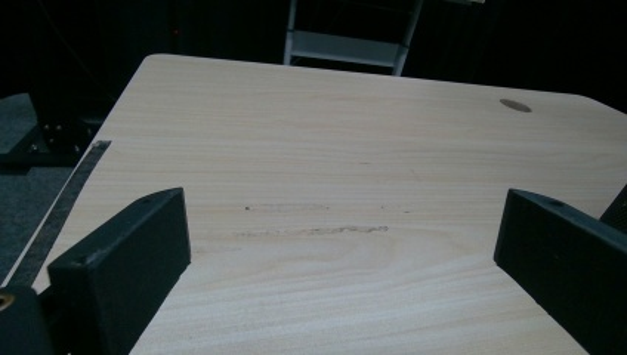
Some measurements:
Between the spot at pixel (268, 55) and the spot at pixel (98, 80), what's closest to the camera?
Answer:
The spot at pixel (98, 80)
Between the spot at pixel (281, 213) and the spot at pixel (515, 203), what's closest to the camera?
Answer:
The spot at pixel (515, 203)
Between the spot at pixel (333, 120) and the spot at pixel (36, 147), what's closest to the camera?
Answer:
The spot at pixel (333, 120)
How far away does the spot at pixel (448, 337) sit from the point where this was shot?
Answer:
About 0.172m
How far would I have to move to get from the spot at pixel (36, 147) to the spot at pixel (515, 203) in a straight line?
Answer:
About 1.617m
